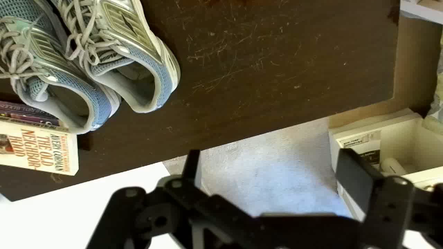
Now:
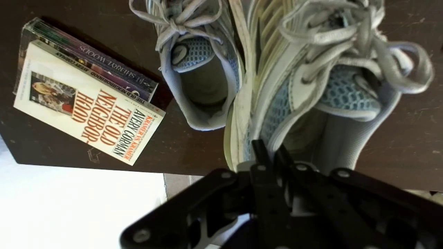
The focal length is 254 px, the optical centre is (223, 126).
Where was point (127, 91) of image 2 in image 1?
[41, 123]
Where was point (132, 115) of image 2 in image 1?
[51, 139]
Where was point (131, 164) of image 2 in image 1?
[73, 174]
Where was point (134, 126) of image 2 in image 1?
[57, 146]
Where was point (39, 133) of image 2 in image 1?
[12, 174]
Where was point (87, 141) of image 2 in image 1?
[34, 168]
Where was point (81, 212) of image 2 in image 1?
hidden
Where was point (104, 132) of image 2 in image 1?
[41, 157]
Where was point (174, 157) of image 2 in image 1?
[111, 159]
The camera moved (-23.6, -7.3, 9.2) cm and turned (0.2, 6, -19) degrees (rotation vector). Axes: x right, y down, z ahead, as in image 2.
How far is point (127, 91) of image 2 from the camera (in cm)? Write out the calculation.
In image 1: (41, 123)
Lens distortion: small
Without the rotation = (41, 123) rotated by (-0.2, -6, 19) degrees = (10, 55)
Shift in x = 10 - 127 = -117 px
Pixels from centre = 10 - 223 = -213 px
Depth = (focal length * move right - pixels from centre * move ahead) / shift = (254 * (-23.6) - (-213) * 9.2) / (-117) = (-5994.4 - (-1959.6)) / (-117) = -4034.8 / (-117) = 34.5 cm
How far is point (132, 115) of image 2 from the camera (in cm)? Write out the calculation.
In image 1: (51, 139)
Lens distortion: small
Without the rotation = (51, 139) rotated by (-0.2, -6, 19) degrees = (15, 75)
Shift in x = 15 - 132 = -117 px
Pixels from centre = 15 - 223 = -208 px
Depth = (focal length * move right - pixels from centre * move ahead) / shift = (254 * (-23.6) - (-208) * 9.2) / (-117) = (-5994.4 - (-1913.6)) / (-117) = -4080.8 / (-117) = 34.9 cm
